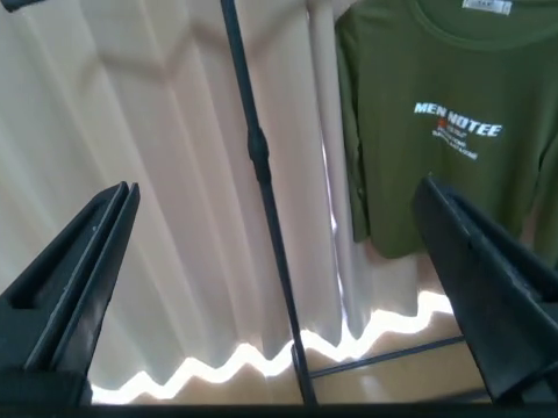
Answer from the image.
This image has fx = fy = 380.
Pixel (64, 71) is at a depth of 59.9 cm.
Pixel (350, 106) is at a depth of 69.4 cm.
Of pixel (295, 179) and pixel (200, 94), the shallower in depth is pixel (200, 94).
